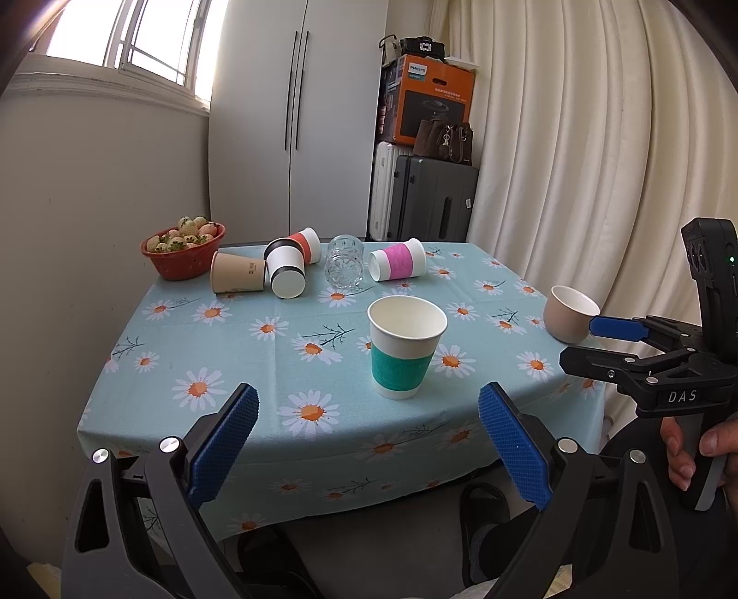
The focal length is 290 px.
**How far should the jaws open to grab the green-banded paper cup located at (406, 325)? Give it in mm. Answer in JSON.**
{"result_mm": 61}

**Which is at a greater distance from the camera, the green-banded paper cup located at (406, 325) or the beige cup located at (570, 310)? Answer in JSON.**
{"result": "beige cup"}

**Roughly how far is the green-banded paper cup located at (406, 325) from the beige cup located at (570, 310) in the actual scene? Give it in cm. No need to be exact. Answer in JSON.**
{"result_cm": 28}

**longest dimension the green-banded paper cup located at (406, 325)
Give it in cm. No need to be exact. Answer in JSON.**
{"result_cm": 10}

